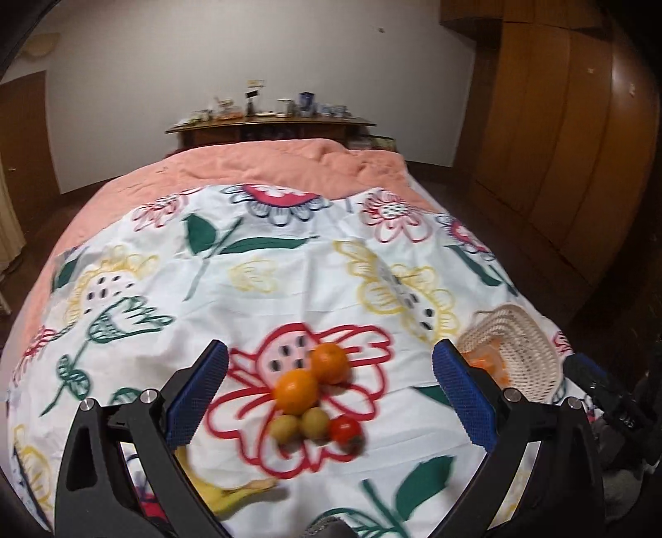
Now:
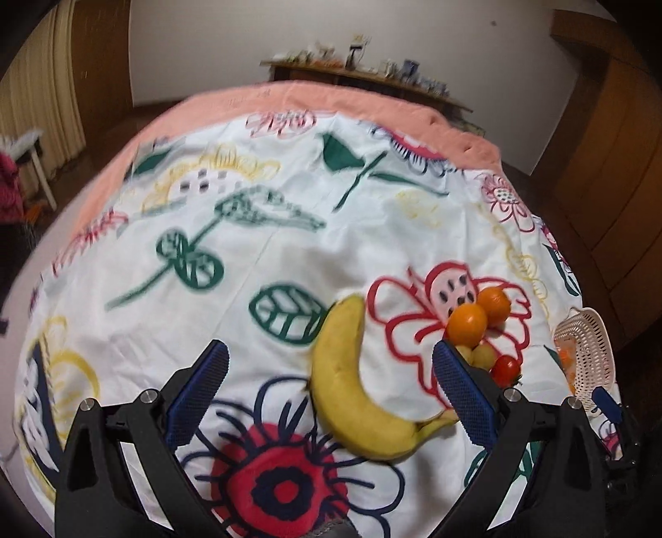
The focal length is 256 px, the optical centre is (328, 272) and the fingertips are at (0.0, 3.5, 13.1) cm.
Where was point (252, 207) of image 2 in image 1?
[111, 322]
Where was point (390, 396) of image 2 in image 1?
[210, 468]
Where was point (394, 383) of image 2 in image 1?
[213, 458]
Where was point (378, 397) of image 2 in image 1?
[200, 470]
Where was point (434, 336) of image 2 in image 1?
[261, 409]
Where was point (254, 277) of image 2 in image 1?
[107, 385]
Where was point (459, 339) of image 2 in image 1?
[283, 409]
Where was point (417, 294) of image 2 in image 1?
[237, 373]
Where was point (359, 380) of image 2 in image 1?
[186, 457]
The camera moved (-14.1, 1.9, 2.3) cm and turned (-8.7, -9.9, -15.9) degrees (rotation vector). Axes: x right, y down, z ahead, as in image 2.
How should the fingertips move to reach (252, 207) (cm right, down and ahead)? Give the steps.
Same point in image 1: (111, 322)
Lens distortion: too large to triangulate
Depth ≈ 22.5 cm
Right of the camera ≈ -7.0 cm
Down from the camera ≈ -6.1 cm
Offset = (right, down, depth) - fingertips = (-7.0, -6.1, 22.5) - (0.0, 3.5, 13.1) = (-7.0, -9.6, 9.4) cm
Between the fingers? no
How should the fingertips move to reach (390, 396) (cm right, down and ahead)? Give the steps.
Same point in image 1: (210, 468)
Lens distortion: too large to triangulate
Depth ≈ 15.2 cm
Right of the camera ≈ 4.1 cm
Down from the camera ≈ 8.2 cm
Offset = (right, down, depth) - fingertips = (4.1, 8.2, 15.2) - (0.0, 3.5, 13.1) = (4.1, 4.7, 2.1) cm
Between the fingers? no
